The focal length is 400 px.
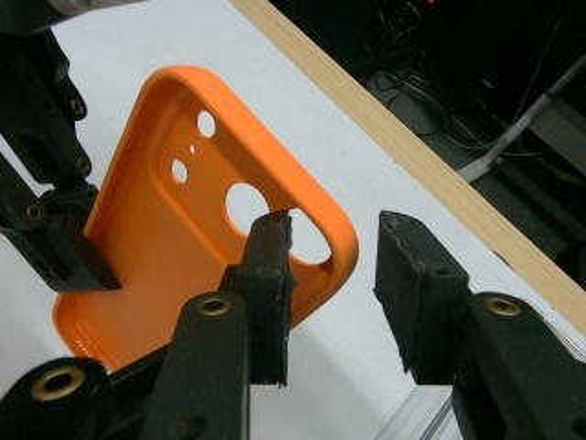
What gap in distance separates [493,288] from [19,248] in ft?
1.135

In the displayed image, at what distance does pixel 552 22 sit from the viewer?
146.7cm

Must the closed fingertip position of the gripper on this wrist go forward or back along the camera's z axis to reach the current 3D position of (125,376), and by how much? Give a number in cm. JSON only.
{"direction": "back", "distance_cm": 4.9}

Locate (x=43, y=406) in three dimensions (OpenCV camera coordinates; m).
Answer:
(-0.032, 0.024, 0.050)

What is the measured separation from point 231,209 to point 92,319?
0.150m

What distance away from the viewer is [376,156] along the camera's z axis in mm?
409

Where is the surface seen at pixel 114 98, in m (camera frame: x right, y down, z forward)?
(-0.153, -0.105, 0.343)

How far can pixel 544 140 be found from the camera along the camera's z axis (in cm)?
150.7

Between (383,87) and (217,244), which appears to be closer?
(217,244)

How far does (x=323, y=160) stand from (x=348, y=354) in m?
0.185

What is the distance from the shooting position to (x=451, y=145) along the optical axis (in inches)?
67.40

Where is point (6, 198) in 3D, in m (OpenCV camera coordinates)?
(-0.085, -0.006, 0.119)

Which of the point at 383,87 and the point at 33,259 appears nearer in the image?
the point at 33,259

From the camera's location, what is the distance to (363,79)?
177.9 centimetres

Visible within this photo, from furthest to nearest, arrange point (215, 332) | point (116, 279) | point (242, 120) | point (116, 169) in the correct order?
point (116, 279) > point (116, 169) > point (242, 120) > point (215, 332)

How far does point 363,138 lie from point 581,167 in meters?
1.439

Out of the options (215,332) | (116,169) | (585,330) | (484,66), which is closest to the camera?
(215,332)

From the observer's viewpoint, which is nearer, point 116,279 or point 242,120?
point 242,120

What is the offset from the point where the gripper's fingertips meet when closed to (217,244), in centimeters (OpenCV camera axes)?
(-3.5, 0.2, 1.7)

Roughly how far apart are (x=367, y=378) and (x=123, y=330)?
0.535ft

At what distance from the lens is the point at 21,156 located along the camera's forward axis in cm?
14.8

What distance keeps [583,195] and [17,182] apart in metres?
2.227

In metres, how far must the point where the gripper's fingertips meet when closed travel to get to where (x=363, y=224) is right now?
0.239

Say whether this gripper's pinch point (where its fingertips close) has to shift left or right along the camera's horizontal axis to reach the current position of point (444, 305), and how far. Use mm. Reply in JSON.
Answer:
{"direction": "right", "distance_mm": 17}

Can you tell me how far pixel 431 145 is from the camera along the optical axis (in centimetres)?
166.1

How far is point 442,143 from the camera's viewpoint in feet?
5.583

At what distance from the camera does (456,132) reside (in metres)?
1.780
